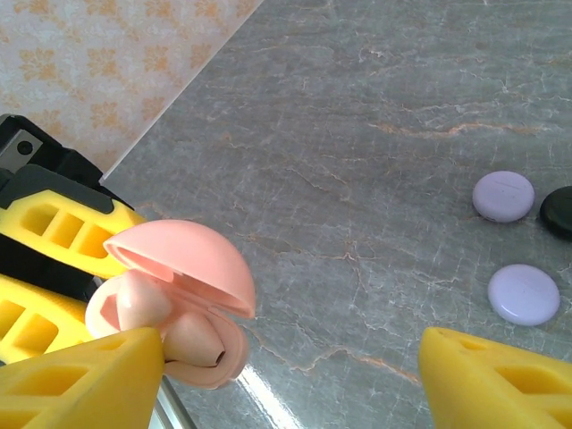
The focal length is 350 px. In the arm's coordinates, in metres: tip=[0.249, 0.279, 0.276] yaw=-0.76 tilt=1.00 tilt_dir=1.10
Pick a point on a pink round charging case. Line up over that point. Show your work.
Pink round charging case: at (188, 255)
Spot straight below the gripper: (413, 378)
Gap right in the image ≈ -0.020 m
Gap up in the image ≈ 0.021 m
Image right, in the arm's axes = (cos(yaw), sin(yaw)) = (cos(-0.76), sin(-0.76)) = (0.725, -0.689)
Image up, in the arm's axes = (-sin(yaw), cos(yaw)) = (0.689, 0.725)
Move = gap right · image right + gap up · image up = -0.020 · (0.725, -0.689) + 0.021 · (0.689, 0.725) = (0.000, 0.029) m
Target = tip + move = (0.249, 0.279) + (0.000, 0.029) = (0.249, 0.308) m
Distance to move = √(0.000² + 0.029²) = 0.029 m
Lined up already (within 0.02 m)? 0.029 ≥ 0.02, so no
